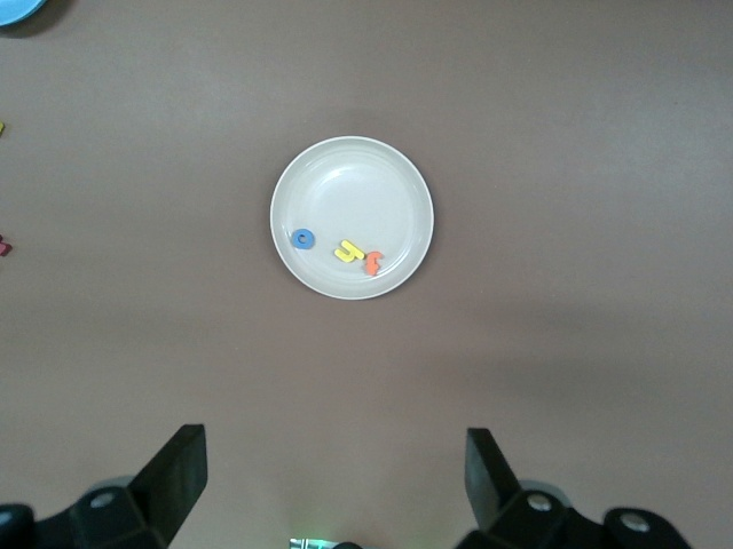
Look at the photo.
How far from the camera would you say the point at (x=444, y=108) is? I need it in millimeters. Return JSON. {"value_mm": 531}
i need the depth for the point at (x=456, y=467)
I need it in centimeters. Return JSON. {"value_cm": 63.3}
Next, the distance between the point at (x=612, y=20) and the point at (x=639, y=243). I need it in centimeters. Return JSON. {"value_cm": 26.5}
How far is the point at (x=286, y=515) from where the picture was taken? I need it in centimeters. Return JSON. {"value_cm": 66.5}
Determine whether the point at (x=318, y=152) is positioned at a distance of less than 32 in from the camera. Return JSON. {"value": true}
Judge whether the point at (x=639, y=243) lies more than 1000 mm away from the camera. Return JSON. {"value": false}
